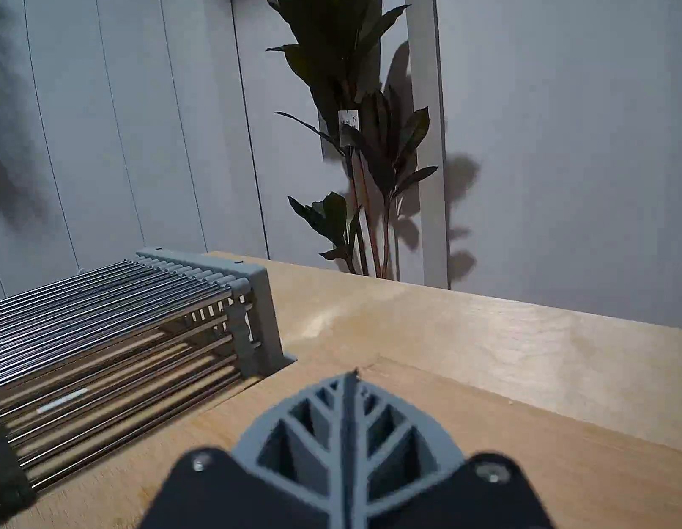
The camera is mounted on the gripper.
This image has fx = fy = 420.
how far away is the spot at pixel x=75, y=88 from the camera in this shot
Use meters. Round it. 2.05
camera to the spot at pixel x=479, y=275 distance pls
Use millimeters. 1671
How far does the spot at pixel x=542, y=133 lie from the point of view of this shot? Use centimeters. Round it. 135
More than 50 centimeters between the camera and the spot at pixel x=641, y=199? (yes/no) Yes.
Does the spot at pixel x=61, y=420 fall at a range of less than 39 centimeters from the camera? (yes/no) Yes.
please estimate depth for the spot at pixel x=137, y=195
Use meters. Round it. 2.36
